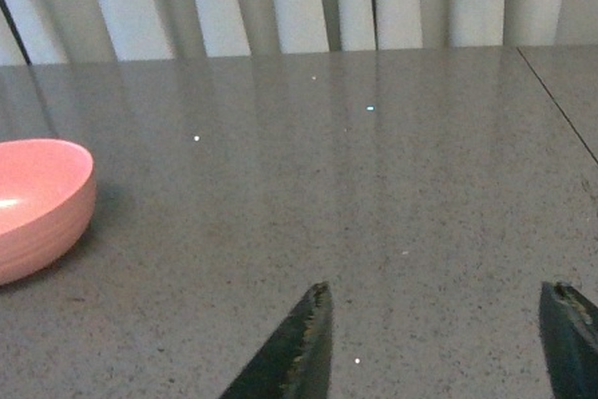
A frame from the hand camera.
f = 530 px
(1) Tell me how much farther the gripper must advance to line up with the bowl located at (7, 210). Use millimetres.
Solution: 252 mm.
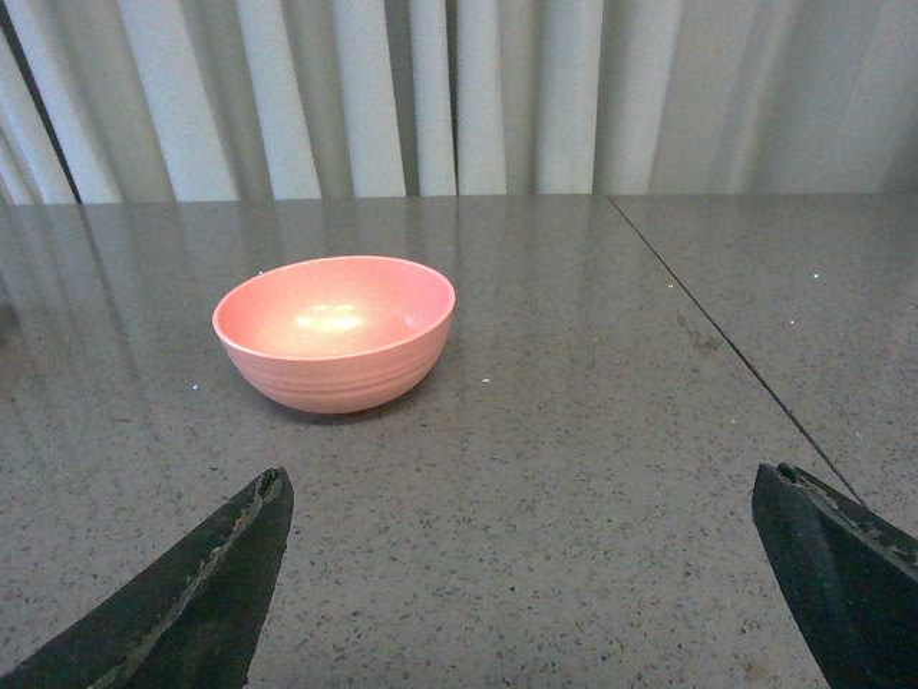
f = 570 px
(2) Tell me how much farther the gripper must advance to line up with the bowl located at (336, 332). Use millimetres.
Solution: 261 mm.
